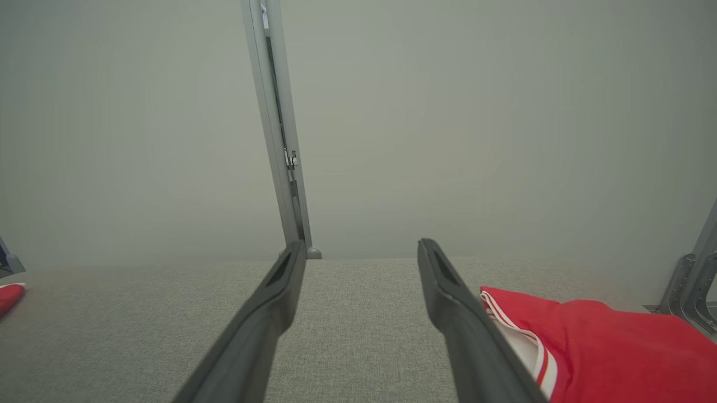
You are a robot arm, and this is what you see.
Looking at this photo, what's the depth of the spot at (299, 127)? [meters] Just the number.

0.624

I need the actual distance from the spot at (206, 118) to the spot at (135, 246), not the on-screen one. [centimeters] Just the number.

45.3

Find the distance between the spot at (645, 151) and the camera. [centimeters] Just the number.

55.7

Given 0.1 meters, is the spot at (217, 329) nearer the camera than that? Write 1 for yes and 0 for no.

0

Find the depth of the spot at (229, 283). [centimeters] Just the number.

38.3

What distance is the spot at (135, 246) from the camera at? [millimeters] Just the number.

785

